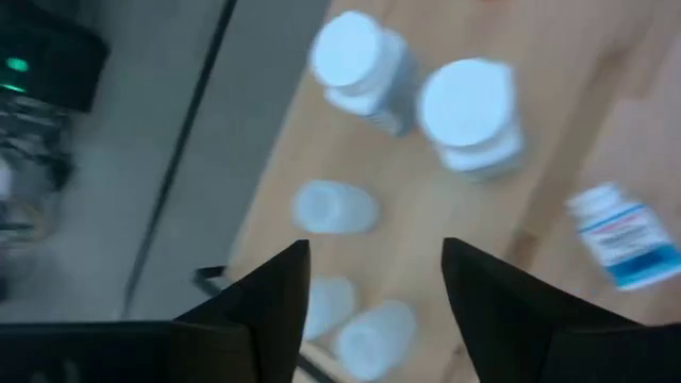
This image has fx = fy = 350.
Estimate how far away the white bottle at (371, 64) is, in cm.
18.4
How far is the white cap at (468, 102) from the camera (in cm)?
14.2
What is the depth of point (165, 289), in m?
1.709
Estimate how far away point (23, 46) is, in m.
1.781
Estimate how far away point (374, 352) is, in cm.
17.9
